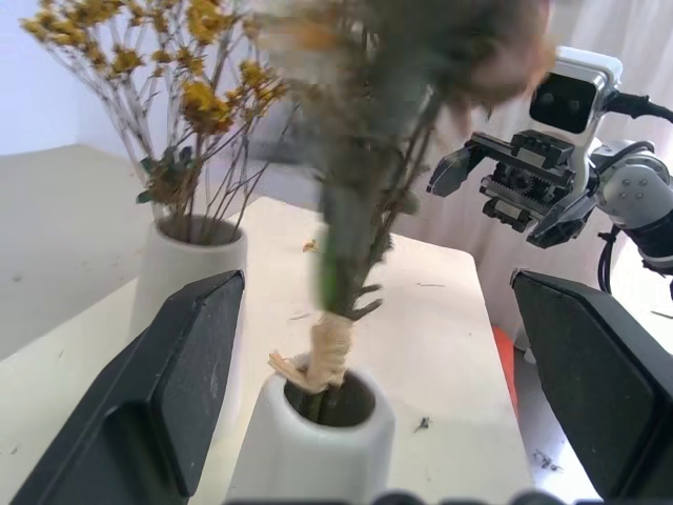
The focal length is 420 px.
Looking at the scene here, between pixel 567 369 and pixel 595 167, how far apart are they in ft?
1.030

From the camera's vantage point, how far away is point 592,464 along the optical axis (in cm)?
7.2

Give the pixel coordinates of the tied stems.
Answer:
(325, 360)

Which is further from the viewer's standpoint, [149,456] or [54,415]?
[54,415]

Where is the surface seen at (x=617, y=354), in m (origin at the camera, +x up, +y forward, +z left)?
(-0.016, 0.067, -0.046)

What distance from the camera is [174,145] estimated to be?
231mm

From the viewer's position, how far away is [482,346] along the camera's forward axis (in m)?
0.462

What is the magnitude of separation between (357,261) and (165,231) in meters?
0.189

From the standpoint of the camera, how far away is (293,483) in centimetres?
12.4

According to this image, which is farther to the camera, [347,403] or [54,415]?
[54,415]

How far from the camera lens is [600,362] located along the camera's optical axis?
0.071 m

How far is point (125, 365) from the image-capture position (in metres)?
0.064

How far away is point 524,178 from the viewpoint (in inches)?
11.67

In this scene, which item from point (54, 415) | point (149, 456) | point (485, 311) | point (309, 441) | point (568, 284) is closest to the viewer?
point (149, 456)

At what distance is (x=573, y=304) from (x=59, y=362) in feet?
1.158

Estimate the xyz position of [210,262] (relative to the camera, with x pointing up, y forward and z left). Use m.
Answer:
(-0.004, 0.225, 0.068)

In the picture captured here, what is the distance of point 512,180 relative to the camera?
301mm

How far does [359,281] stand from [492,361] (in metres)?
0.398
